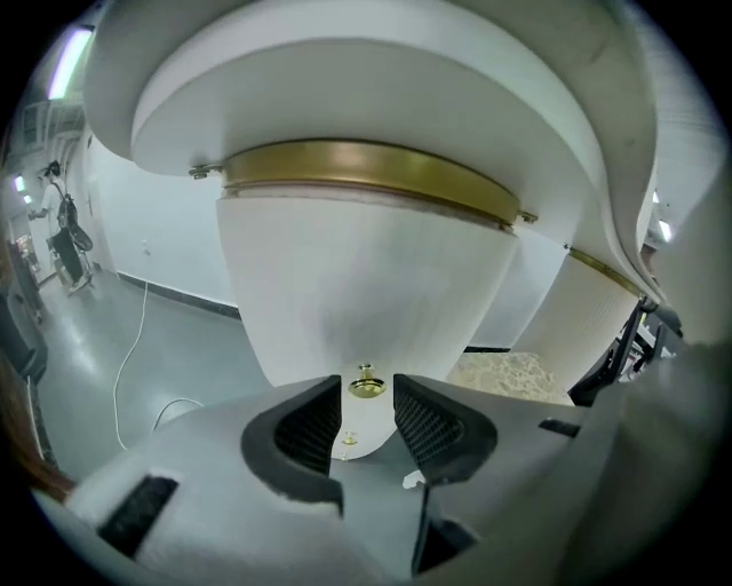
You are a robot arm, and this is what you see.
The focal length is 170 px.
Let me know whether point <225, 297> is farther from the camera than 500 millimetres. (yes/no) yes
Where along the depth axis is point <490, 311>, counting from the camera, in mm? Around 730 millimetres.
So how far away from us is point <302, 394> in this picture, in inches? Roughly 2.9 inches.
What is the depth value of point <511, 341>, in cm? I'd estimate 80.1 centimetres.
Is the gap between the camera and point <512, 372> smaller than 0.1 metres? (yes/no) no
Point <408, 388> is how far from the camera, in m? 0.082 metres, roughly.
